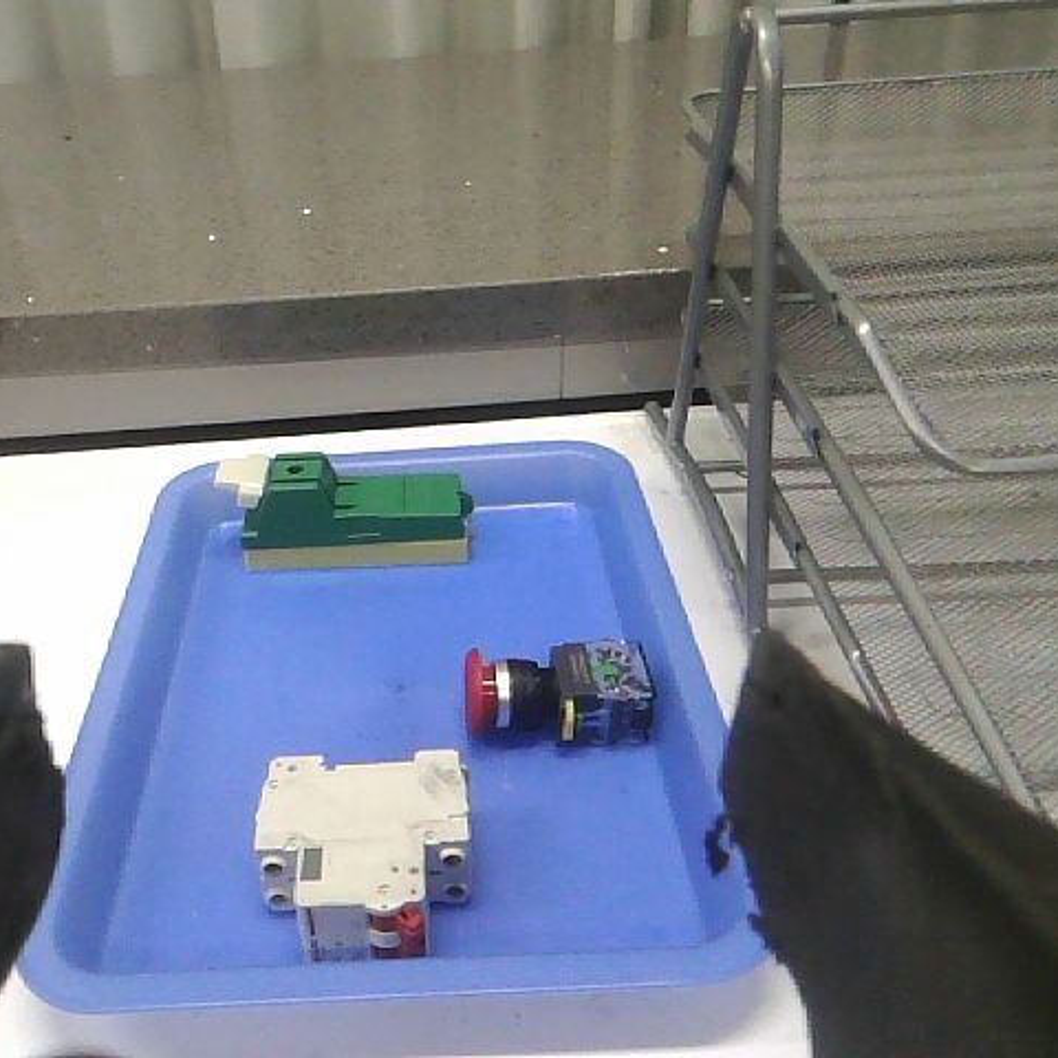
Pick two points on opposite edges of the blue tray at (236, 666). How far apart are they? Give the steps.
True size ≈ 25.6 cm
Edge pixels: (81, 738), (719, 710)
Size in the image = √((719 − 81)² + (738 − 710)²) = 639 px
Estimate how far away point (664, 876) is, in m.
0.400
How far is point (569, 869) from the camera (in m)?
0.405
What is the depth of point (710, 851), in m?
0.389
